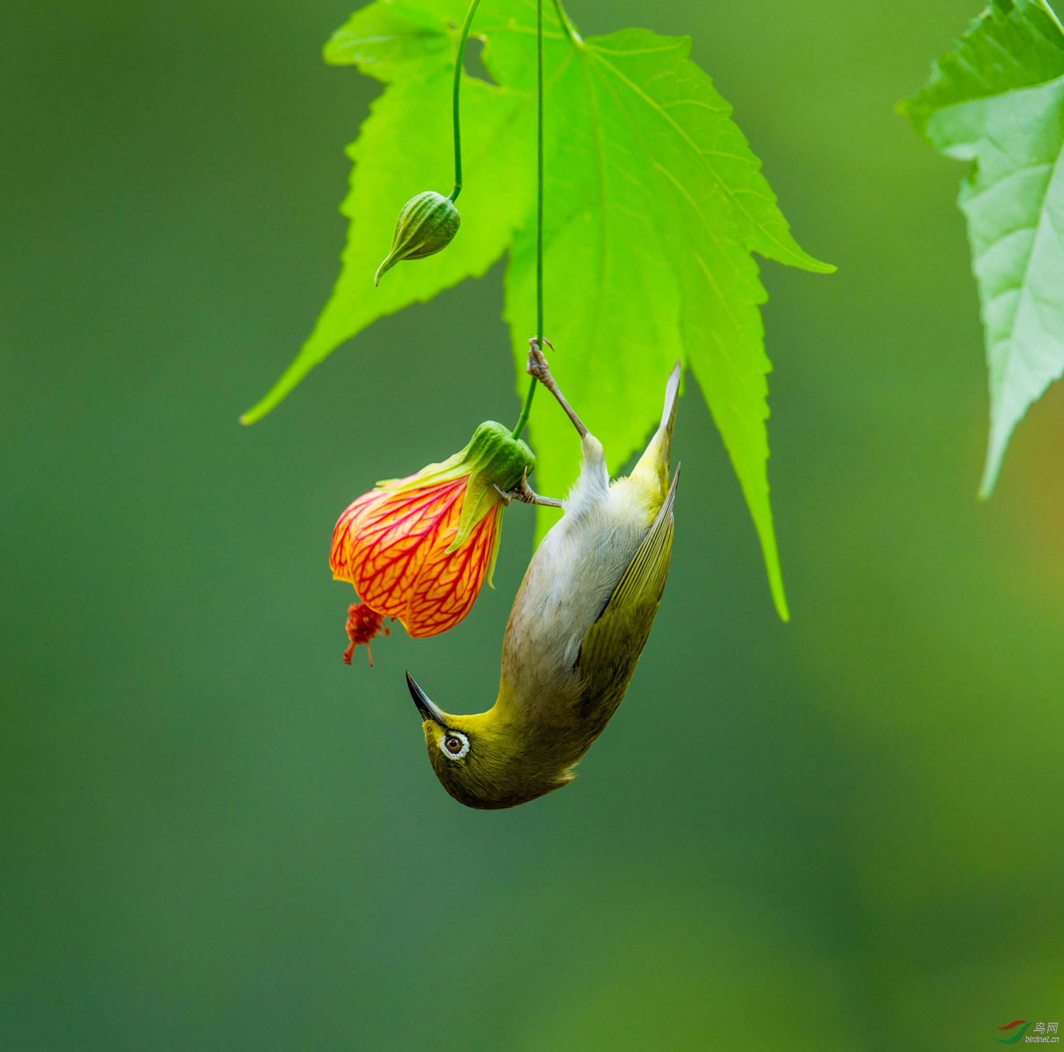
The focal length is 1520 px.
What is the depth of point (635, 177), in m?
0.277
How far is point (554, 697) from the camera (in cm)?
34.0
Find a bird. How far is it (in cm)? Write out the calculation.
Position in the image: (566, 625)
Edges: (486, 809), (678, 363)
Size in the image = sqrt((678 - 486)**2 + (809 - 363)**2) = 486 px
Real size ~ 10.9 cm
Depth = focal length * real size / size in the image = 1520 * 10.9 / 486 = 34.1 cm
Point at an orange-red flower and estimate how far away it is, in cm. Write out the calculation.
Position in the image: (431, 534)
Edges: (352, 643), (516, 440)
Size in the image = sqrt((516 - 352)**2 + (643 - 440)**2) = 261 px
Real size ~ 4.7 cm
Depth = focal length * real size / size in the image = 1520 * 4.7 / 261 = 27.4 cm
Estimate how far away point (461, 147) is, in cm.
28.7
